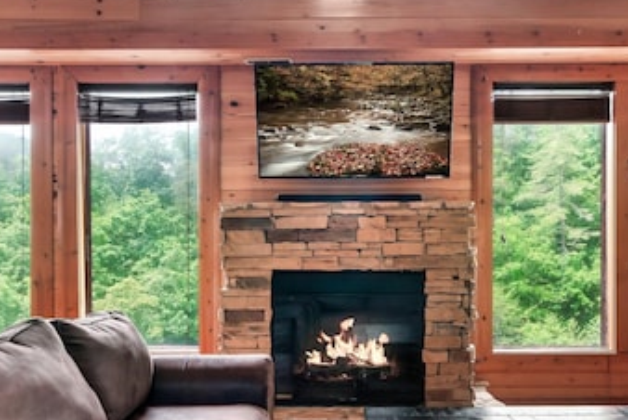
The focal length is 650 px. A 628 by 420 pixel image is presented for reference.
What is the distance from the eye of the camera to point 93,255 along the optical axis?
448 cm

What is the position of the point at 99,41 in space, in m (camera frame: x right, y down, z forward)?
(-1.24, -0.97, 3.97)

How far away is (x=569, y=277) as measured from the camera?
4294 millimetres

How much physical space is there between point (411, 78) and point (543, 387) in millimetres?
2188

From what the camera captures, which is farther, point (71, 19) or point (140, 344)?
point (71, 19)

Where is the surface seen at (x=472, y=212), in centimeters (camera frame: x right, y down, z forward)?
(96, 2, 389)

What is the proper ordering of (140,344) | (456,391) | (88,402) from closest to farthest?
(88,402) → (140,344) → (456,391)

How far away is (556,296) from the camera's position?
14.0 ft

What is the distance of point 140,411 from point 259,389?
0.48 meters

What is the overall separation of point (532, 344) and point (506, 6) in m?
2.17

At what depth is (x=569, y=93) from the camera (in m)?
4.31

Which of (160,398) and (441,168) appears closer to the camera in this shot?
(160,398)

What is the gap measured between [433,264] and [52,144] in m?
2.61

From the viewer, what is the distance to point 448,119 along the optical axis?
4.14 meters

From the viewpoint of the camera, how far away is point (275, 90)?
416cm

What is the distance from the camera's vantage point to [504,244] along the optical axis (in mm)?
4308

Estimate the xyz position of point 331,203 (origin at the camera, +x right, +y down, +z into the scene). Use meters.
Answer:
(0.11, -0.03, 3.96)

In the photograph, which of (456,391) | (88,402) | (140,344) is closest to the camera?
(88,402)

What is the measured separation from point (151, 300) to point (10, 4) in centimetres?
196

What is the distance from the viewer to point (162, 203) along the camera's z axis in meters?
4.46

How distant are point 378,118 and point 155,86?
59.0 inches

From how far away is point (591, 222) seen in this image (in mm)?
4318
